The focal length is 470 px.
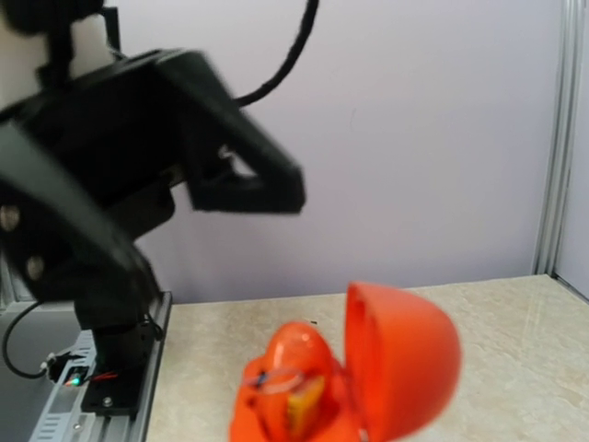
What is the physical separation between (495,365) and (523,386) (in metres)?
0.052

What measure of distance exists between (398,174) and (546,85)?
0.332m

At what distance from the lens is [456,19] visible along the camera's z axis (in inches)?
28.56

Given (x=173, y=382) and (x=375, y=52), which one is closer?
(x=173, y=382)

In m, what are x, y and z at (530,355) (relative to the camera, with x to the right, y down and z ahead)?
(0.337, 0.188, 0.602)

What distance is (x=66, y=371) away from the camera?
0.585 metres

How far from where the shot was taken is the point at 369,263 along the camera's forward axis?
0.845 m

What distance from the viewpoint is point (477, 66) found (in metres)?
0.756

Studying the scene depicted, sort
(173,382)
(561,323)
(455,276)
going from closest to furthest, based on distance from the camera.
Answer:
(173,382) → (561,323) → (455,276)

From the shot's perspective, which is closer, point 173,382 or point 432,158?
point 173,382

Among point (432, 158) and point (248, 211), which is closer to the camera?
point (248, 211)

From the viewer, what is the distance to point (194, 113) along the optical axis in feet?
0.559

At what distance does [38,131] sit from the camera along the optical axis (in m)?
0.149

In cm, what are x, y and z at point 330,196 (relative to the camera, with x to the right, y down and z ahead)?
(7.0, -4.2, 79.7)

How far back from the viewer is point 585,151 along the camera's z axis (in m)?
0.765

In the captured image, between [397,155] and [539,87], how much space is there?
305mm

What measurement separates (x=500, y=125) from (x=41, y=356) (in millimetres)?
841

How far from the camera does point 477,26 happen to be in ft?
2.404

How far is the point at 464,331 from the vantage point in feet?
2.202

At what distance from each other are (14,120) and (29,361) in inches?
22.70

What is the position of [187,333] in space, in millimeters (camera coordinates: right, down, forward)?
(-153, 167, 681)

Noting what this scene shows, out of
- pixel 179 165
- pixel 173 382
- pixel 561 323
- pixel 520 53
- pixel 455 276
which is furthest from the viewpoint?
pixel 455 276

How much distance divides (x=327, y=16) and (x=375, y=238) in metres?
0.386
